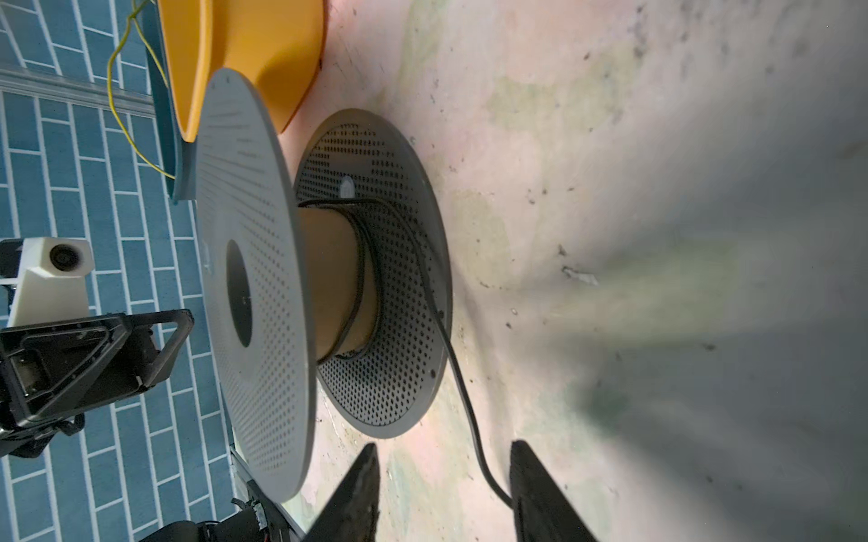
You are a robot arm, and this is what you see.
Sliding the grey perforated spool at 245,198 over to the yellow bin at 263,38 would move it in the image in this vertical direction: up.
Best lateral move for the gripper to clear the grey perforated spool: right.
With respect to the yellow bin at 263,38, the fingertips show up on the right side of the frame.
